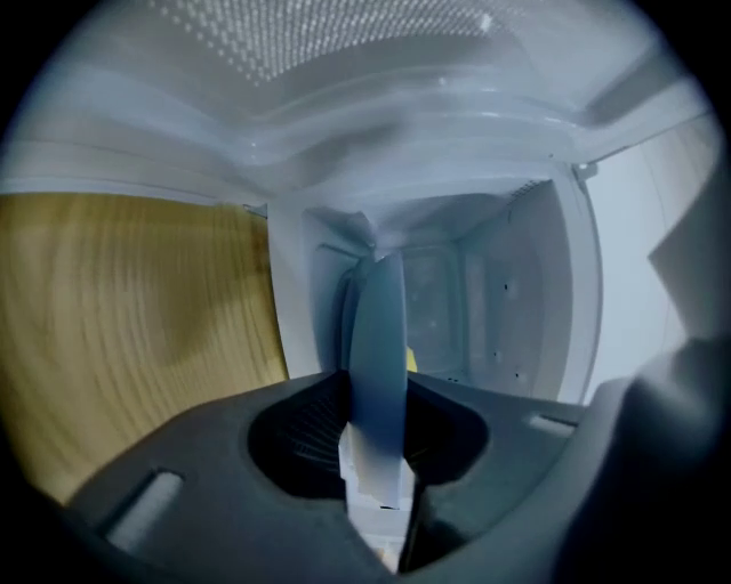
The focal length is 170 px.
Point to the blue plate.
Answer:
(378, 330)

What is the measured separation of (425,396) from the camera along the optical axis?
0.212 feet

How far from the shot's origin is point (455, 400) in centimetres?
5.6

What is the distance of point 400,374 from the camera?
0.075m

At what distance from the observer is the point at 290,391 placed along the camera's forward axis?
6.7 centimetres

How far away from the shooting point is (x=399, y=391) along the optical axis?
0.072 m

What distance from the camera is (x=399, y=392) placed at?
0.071 meters

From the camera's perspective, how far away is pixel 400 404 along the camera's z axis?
69mm
